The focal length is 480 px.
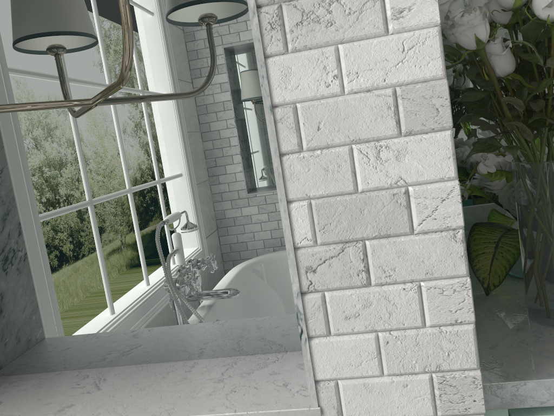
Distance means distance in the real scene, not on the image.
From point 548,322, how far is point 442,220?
0.41m

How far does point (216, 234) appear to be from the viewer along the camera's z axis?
88 cm

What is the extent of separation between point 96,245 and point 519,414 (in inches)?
30.9

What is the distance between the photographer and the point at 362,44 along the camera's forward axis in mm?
629

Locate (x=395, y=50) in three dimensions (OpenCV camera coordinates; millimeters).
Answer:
(155, -178, 624)

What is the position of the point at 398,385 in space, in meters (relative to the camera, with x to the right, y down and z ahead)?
(0.17, 0.28, 0.68)

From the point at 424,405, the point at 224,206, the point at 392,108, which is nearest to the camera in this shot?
the point at 392,108

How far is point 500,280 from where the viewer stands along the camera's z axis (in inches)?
40.0

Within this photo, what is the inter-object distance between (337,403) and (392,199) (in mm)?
310

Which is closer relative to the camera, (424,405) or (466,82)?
(424,405)

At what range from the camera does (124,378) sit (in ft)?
2.92

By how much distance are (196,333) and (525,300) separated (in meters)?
0.69

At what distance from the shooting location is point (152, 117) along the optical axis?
0.87 meters

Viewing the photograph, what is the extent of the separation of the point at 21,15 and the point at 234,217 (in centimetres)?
54

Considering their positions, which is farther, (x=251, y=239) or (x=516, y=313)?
(x=516, y=313)

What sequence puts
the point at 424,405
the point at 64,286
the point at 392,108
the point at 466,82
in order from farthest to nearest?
the point at 466,82, the point at 64,286, the point at 424,405, the point at 392,108

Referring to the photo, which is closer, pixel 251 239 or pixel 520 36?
pixel 251 239

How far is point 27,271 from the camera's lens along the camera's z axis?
3.11 ft

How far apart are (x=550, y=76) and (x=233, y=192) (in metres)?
0.56

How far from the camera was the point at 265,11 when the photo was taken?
641 millimetres

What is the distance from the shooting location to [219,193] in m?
0.87

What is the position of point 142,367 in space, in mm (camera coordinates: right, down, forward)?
(-259, 346, 925)

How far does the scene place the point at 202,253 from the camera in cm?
89
